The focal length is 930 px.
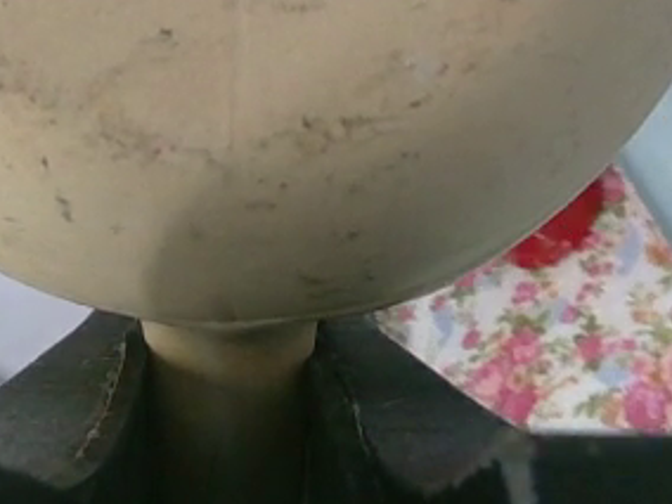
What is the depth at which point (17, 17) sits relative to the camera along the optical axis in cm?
6.8

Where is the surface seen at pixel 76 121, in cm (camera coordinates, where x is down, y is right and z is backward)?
(-1.0, -2.0, -7.1)

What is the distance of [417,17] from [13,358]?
2.629ft

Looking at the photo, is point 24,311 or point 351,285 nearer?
point 351,285

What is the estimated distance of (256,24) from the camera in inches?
2.75

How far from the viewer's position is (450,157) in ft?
0.249

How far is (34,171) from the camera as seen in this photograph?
0.238 ft

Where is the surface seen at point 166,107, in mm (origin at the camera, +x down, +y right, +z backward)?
(-11, -13, -71)

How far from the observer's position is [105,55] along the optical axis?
0.069 m

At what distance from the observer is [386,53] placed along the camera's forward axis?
7.1cm

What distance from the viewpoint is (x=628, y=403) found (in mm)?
532

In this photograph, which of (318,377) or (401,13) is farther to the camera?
(318,377)

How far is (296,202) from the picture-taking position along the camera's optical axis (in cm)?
7.5

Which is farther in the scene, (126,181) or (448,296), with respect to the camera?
(448,296)

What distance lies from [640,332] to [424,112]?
1.655ft

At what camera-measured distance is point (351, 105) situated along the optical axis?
0.237 feet

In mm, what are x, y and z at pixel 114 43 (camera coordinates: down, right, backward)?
(-16, -17, -69)

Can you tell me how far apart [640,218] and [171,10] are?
55.3cm

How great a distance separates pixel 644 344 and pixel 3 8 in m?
0.517

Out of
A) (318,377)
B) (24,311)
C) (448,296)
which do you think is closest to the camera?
(318,377)

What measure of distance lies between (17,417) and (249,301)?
0.075ft

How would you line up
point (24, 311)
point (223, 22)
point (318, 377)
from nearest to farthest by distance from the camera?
point (223, 22) → point (318, 377) → point (24, 311)

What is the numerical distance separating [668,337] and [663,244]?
0.061m
